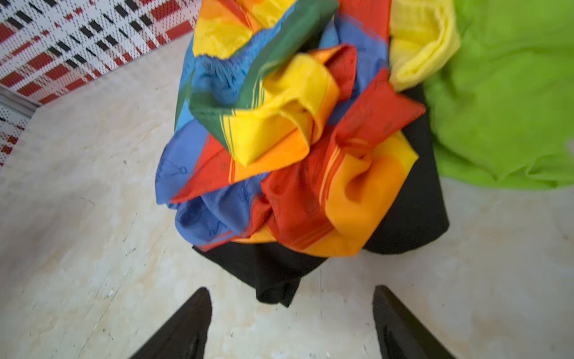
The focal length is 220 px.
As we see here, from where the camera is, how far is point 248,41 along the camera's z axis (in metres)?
0.208

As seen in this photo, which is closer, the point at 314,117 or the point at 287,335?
the point at 314,117

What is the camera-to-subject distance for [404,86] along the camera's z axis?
0.387 ft

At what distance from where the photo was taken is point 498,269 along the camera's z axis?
0.471ft

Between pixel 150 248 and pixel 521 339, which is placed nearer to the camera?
pixel 521 339

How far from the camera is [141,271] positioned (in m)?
0.260

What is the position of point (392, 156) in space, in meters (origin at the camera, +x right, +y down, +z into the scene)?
(0.061, -0.012, 0.124)

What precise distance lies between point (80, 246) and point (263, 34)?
1.190 feet

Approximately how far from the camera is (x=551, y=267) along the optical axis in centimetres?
13.4

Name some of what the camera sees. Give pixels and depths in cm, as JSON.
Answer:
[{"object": "black cloth", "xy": [279, 273], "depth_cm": 16.8}, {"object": "rainbow cloth", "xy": [281, 127], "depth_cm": 12.2}]

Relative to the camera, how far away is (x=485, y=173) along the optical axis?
0.511 feet

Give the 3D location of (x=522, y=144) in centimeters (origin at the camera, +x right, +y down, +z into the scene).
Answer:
(12.9, -1.8, 11.5)

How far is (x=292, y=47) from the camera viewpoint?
0.133m

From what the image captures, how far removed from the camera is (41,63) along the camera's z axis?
57.0 centimetres

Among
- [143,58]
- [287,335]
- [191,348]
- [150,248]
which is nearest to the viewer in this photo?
[191,348]

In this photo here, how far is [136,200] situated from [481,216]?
38.7 cm

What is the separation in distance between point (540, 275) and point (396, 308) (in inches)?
5.39

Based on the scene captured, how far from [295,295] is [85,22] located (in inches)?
27.33
